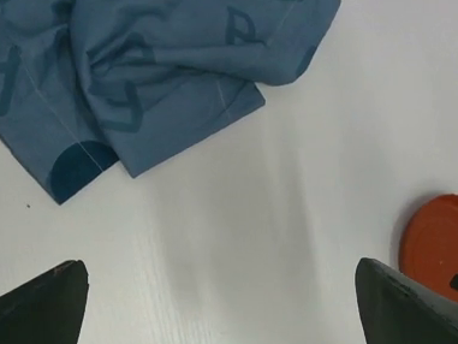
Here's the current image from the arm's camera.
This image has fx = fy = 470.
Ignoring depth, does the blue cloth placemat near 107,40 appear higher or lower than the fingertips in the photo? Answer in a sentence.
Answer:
The blue cloth placemat near 107,40 is higher in the photo.
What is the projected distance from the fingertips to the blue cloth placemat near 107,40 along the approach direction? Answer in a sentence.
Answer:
In the gripper's forward direction, the gap from the tips to the blue cloth placemat near 107,40 measures 30.5 cm.
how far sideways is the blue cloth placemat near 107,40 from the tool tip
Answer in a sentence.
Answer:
The lateral move that lines the hand up with the blue cloth placemat near 107,40 is 10.3 cm to the left.
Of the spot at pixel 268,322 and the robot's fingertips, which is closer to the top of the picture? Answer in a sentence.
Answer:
The robot's fingertips are closer to the top edge than the spot at pixel 268,322.
